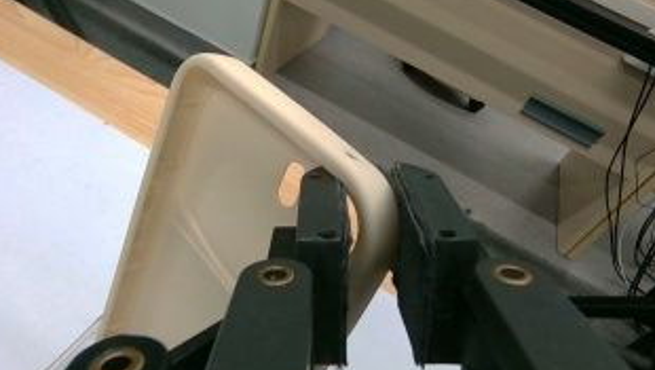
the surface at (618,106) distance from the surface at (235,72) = 1315 millimetres
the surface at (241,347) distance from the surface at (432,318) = 35 millimetres
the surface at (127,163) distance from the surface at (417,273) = 310 millimetres
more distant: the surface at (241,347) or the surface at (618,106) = The surface at (618,106)
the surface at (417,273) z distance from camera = 80 millimetres
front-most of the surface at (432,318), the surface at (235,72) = The surface at (432,318)
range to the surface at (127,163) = 341 millimetres
